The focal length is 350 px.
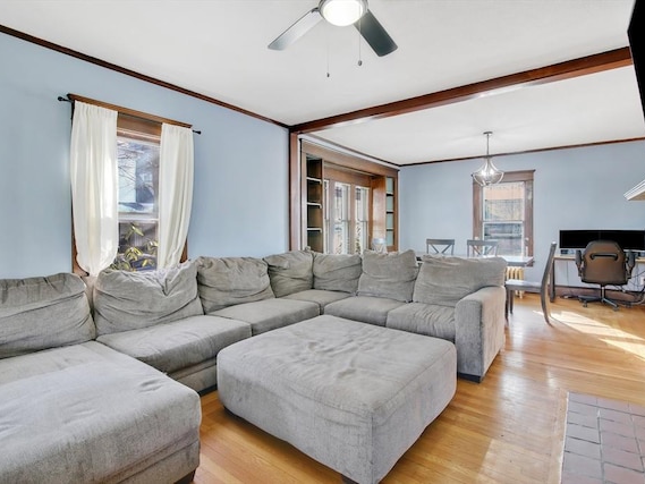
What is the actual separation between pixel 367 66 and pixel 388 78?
1.15 ft

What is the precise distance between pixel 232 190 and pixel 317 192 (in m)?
1.72

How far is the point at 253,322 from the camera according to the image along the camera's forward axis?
2.80 meters

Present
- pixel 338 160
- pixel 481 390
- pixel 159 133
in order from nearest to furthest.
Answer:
pixel 481 390 → pixel 159 133 → pixel 338 160

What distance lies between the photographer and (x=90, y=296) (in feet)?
8.30

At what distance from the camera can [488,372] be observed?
9.42 ft

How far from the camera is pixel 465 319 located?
2666mm

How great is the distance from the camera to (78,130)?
2.56m

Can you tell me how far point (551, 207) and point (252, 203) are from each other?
5170 mm

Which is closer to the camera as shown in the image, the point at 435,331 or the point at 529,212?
the point at 435,331

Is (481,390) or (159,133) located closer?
(481,390)

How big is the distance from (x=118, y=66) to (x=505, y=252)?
6570mm

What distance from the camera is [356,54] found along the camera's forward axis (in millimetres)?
2688

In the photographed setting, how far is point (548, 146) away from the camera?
5808 millimetres

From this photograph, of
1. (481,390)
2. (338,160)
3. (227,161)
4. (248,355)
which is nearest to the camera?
(248,355)

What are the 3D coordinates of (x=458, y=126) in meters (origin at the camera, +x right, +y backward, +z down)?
(1.79, -4.62, -1.53)

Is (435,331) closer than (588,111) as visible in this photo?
Yes

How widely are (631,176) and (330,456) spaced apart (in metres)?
6.41

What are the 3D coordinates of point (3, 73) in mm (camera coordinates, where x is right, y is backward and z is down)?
(-2138, -2275, -1133)

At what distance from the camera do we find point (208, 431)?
203 cm

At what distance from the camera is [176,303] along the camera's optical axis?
2808 millimetres

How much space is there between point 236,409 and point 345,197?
4.64 meters

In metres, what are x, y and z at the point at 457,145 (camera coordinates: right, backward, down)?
(2.18, -5.68, -1.57)
